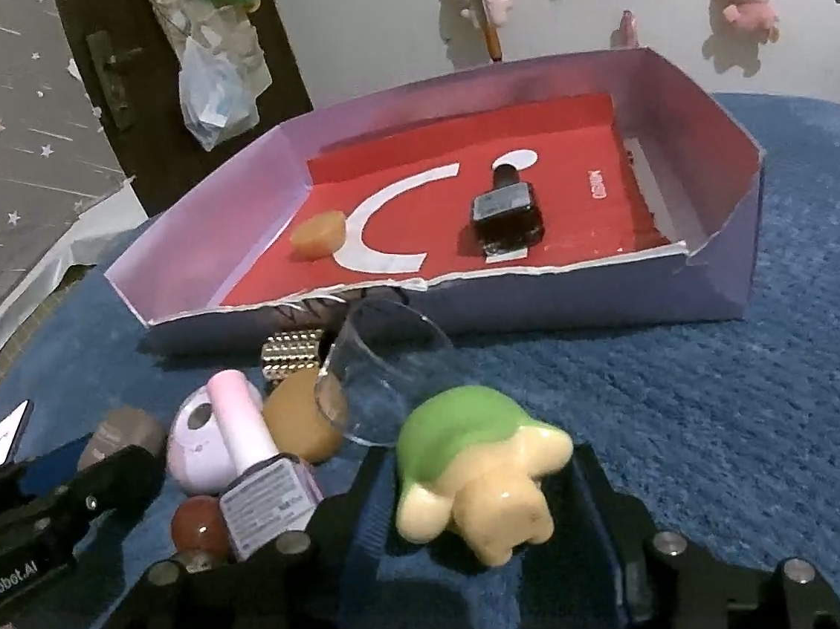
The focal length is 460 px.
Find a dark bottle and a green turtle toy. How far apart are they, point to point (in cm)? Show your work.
Dark bottle: at (508, 220), depth ≈ 21.3 cm
Green turtle toy: at (470, 451), depth ≈ 10.0 cm
Difference across the image ≈ 8.4 cm
Depth difference = 21.3 - 10.0 = 11.3 cm
Distance = √(difference across the image² + depth difference²) = √(8.4² + 11.3²) = 14.1 cm
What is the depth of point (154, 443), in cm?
16.1
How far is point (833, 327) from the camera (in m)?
0.140
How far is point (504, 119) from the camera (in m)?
0.316
